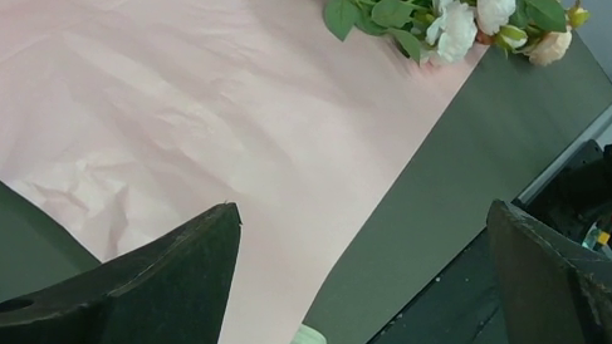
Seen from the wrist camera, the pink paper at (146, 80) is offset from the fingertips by 16.2 cm to the left.
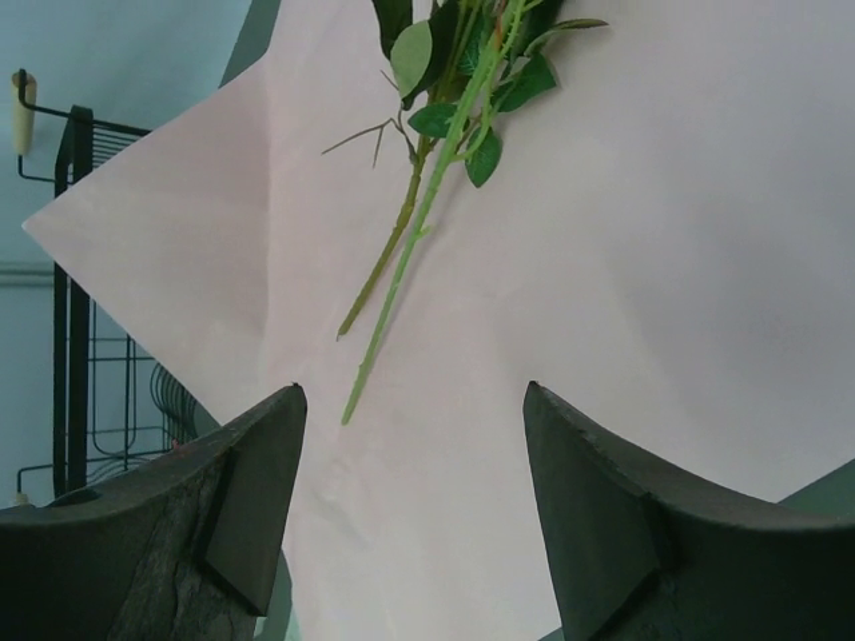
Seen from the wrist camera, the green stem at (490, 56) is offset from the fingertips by 3.4 cm to the right.
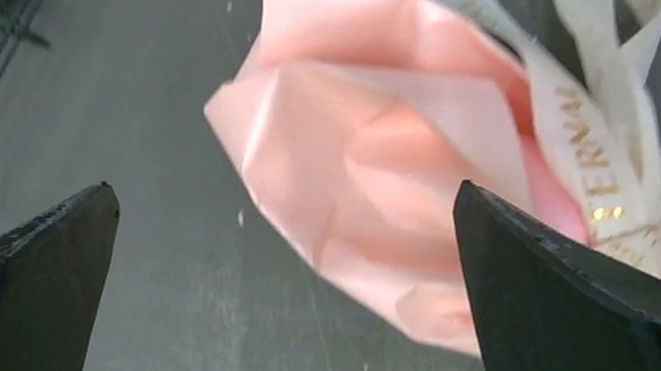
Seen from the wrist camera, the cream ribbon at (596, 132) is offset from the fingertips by 9.5 cm to the right.
